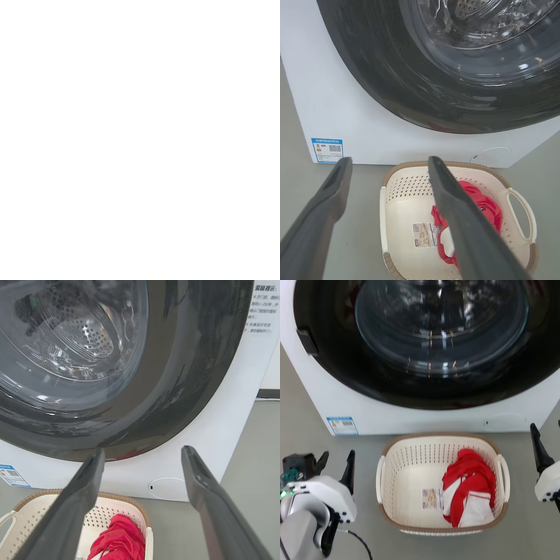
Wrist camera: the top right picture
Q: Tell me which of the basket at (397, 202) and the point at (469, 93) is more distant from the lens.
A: Looks like the basket at (397, 202).
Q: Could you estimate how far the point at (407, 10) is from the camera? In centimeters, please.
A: I'd say 23.1 cm.
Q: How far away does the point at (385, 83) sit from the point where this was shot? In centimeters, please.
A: It's roughly 28.1 cm from the lens.
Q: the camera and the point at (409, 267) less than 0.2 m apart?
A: no
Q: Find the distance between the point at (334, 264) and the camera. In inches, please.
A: 15.0 in or so.
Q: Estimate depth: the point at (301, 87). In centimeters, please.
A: It's 28.8 cm away.
